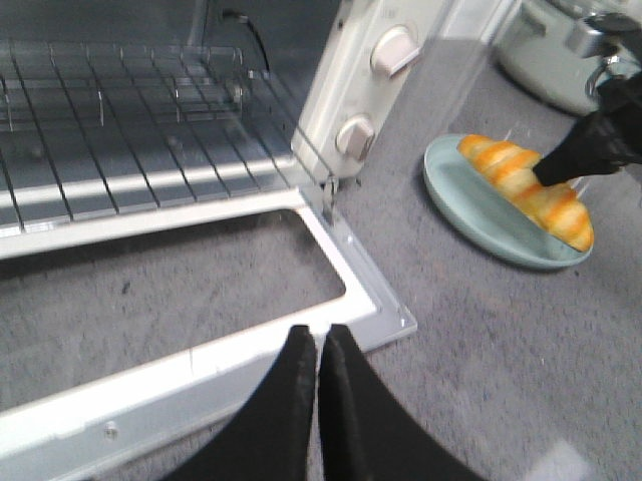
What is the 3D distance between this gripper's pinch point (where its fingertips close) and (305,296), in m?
0.252

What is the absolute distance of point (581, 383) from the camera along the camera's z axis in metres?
0.394

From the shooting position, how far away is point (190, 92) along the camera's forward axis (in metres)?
0.477

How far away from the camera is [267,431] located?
71mm

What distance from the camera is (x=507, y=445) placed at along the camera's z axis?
0.334 meters

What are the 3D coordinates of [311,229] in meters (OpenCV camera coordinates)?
(-0.008, 0.008, 0.396)

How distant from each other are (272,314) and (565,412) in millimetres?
229

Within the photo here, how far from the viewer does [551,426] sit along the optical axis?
35.6 centimetres

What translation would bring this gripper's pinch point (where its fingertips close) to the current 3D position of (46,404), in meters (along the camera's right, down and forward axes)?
(-0.126, 0.052, 0.114)

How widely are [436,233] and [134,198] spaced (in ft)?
0.908

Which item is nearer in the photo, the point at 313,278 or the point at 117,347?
the point at 117,347

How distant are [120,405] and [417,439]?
21.1cm

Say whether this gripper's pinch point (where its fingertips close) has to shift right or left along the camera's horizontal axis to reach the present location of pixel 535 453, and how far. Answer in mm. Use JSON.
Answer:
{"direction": "right", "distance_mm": 144}

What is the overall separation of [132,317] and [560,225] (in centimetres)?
37.0

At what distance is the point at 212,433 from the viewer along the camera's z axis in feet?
0.849

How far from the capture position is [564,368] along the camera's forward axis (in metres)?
0.400

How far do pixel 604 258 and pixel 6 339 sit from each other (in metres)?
0.542

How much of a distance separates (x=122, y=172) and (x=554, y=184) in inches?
14.55

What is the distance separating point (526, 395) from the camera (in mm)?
370

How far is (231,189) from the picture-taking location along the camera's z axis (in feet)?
1.201

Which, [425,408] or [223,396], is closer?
[223,396]

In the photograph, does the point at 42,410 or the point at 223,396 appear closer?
the point at 42,410

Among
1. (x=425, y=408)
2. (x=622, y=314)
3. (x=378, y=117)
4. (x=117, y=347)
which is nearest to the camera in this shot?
(x=117, y=347)

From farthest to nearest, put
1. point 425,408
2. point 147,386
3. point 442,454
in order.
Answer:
point 425,408, point 147,386, point 442,454

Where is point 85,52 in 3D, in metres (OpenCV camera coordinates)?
(-0.208, -0.148, 0.440)

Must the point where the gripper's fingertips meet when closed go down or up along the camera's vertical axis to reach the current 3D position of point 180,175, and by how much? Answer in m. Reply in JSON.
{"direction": "up", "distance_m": 0.066}

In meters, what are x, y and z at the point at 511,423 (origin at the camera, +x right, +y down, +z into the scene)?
(0.132, 0.141, 0.347)
